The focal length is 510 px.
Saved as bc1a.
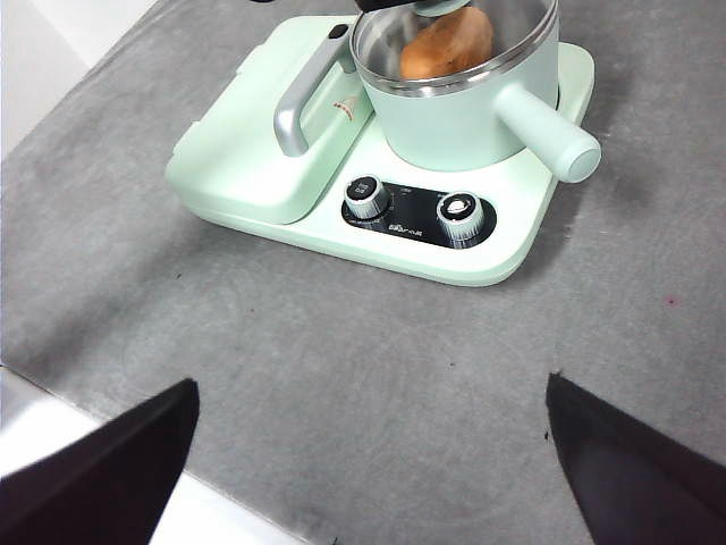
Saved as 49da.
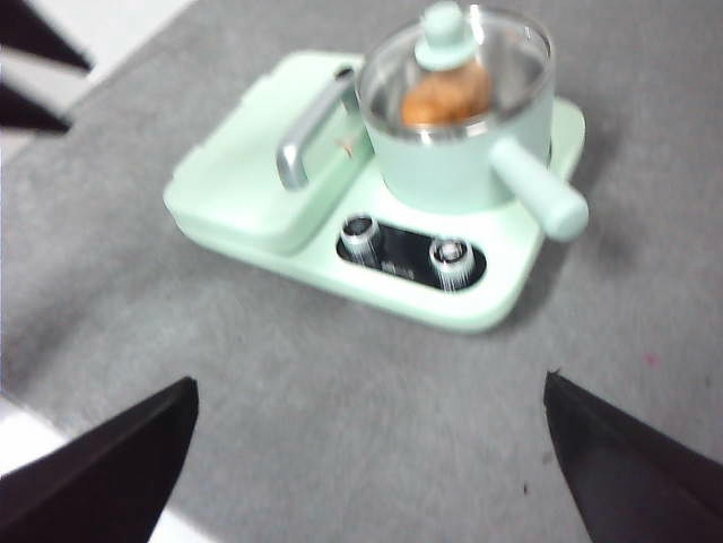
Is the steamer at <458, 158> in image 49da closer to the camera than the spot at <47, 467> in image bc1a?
nope
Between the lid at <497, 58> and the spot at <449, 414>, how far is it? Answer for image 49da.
0.291 metres
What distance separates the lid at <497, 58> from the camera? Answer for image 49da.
0.423 metres
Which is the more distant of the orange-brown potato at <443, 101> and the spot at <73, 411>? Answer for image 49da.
the spot at <73, 411>
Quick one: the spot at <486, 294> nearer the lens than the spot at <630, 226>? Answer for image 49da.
yep
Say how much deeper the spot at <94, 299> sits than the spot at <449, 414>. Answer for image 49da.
0.176 metres
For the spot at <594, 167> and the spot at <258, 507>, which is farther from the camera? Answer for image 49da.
the spot at <594, 167>
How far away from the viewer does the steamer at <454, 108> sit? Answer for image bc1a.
0.367 metres
